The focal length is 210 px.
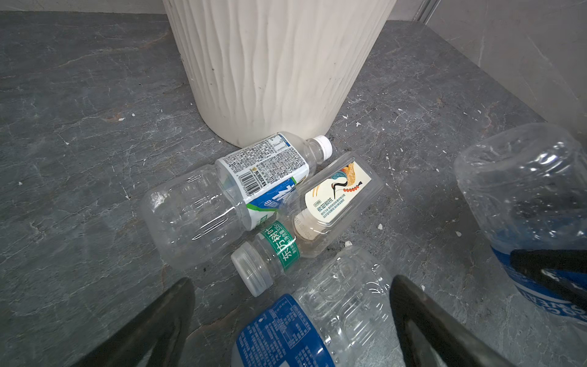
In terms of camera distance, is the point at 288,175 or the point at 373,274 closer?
the point at 373,274

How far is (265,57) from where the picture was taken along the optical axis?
167 millimetres

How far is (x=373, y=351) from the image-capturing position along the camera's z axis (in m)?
0.188

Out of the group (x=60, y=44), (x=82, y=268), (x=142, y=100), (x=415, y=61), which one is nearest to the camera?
(x=82, y=268)

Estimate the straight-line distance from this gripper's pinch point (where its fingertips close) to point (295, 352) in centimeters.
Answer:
6.1

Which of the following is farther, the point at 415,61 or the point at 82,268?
the point at 415,61

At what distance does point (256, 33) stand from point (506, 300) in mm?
368

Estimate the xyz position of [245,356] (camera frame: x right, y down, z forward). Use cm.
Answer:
(-3.0, 10.7, 12.9)

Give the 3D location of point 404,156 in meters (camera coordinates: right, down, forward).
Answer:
(0.178, -0.026, 0.329)

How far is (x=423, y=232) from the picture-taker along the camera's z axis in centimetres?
26.2

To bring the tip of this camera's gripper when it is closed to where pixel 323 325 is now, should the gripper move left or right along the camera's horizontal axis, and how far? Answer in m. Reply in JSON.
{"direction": "right", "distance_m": 0.022}

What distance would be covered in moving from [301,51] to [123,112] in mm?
258

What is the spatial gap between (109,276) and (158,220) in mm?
85

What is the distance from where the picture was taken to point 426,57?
54.1cm

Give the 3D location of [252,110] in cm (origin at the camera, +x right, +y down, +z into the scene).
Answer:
(-4.2, -6.2, 21.4)

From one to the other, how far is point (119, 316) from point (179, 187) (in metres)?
0.111

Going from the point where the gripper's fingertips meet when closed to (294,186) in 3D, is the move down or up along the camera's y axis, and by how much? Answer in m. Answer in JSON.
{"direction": "up", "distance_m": 0.040}

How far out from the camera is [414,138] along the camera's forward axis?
358 mm

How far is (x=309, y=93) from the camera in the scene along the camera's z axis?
204 millimetres

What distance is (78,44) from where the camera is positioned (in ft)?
1.063

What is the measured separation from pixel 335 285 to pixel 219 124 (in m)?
0.210

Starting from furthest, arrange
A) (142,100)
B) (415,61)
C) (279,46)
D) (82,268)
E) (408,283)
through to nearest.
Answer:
(415,61), (142,100), (82,268), (279,46), (408,283)

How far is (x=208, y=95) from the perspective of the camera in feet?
0.738

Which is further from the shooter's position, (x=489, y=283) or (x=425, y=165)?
(x=425, y=165)

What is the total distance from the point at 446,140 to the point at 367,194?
0.274m

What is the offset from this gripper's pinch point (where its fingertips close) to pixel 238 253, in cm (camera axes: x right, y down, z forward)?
(-4.4, 1.1, 7.7)

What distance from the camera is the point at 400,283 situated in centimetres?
9.0
